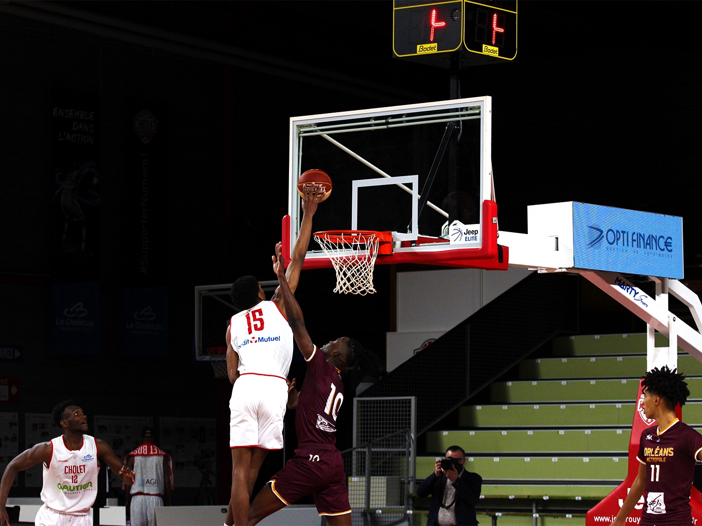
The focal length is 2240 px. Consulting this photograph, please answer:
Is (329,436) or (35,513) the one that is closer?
(329,436)

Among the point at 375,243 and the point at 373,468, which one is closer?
the point at 375,243

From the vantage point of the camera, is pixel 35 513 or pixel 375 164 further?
pixel 35 513

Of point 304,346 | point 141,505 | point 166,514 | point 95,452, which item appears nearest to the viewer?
point 304,346

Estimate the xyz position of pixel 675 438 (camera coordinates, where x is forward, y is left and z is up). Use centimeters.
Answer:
(1416, -205, -111)

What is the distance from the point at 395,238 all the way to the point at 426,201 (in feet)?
1.36

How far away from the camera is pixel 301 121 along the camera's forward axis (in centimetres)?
1854

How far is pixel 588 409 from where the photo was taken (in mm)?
30398

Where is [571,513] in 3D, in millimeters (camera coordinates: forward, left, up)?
(26972, -2657, -3020)

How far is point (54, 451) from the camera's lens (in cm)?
1747

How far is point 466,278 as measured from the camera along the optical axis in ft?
116

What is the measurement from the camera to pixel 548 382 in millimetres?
32302

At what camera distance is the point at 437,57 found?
17943mm

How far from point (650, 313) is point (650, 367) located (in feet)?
1.54

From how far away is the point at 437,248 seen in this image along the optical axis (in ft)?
56.3

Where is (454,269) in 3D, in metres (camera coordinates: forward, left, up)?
(36.11, -1.66, -0.11)

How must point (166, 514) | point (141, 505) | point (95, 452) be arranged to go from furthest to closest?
point (141, 505) > point (166, 514) > point (95, 452)

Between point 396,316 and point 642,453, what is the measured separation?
22656 mm

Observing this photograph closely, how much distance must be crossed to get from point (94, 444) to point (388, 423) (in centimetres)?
1318

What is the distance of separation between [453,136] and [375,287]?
32333 mm

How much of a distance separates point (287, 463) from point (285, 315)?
43.2 inches

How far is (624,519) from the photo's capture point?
48.9 ft

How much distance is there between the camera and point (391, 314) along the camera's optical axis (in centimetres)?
3810
